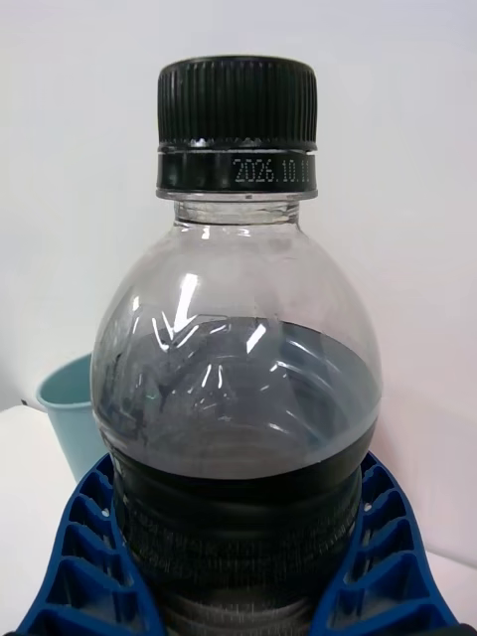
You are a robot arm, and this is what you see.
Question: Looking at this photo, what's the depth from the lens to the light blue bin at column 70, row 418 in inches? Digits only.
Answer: 14.3

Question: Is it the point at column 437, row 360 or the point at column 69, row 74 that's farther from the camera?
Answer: point at column 69, row 74

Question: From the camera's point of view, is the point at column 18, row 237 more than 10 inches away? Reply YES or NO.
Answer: YES.

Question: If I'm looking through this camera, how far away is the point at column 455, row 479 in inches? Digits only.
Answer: 13.8

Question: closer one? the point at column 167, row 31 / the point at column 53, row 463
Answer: point at column 167, row 31

